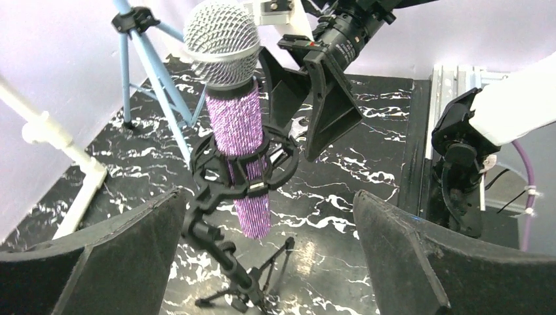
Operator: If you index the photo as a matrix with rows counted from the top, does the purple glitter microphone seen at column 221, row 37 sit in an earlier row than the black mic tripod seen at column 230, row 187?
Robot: yes
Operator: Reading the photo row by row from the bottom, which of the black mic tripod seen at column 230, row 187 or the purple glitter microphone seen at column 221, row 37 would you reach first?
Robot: the black mic tripod
